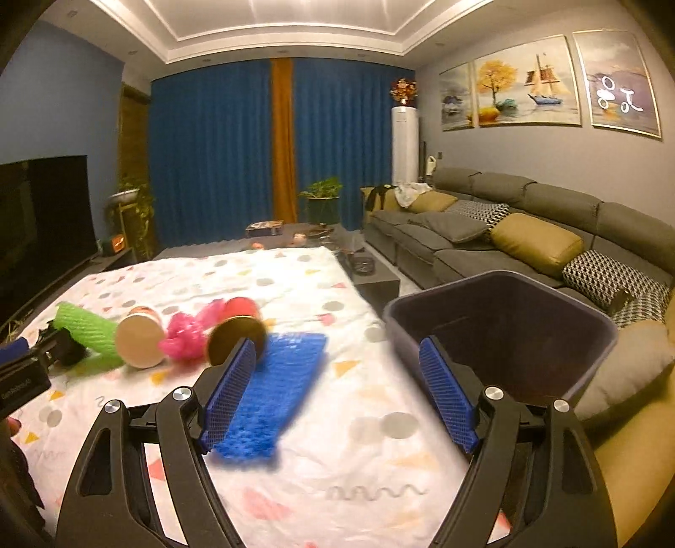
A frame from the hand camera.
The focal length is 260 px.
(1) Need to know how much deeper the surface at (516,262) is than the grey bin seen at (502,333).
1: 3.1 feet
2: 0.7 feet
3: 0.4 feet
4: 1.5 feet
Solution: 1
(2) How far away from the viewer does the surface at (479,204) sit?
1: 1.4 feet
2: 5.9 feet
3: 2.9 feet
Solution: 2
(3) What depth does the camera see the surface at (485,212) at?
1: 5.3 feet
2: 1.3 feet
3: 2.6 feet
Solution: 1
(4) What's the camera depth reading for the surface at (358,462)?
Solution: 0.5 feet.
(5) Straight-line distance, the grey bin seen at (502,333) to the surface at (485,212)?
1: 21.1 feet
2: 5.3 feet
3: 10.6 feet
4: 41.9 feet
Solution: 2
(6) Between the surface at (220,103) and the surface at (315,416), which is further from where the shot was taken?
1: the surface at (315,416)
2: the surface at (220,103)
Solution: 2
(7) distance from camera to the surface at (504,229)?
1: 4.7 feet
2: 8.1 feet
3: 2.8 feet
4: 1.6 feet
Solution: 1
